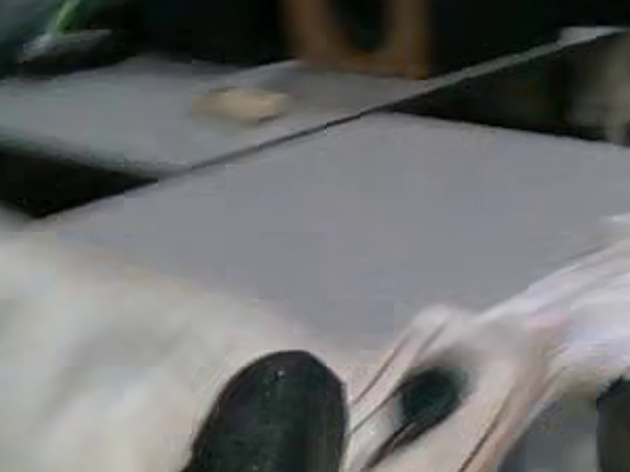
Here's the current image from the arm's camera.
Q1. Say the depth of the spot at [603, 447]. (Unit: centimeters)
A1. About 9.7 cm

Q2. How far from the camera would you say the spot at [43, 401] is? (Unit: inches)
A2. About 6.4 in

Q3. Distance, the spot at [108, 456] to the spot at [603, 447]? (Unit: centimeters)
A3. About 8.9 cm

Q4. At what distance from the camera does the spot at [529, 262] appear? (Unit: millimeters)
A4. About 462 mm

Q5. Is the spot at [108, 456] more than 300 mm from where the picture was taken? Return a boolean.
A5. False

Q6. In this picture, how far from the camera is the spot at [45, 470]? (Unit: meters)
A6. About 0.150 m

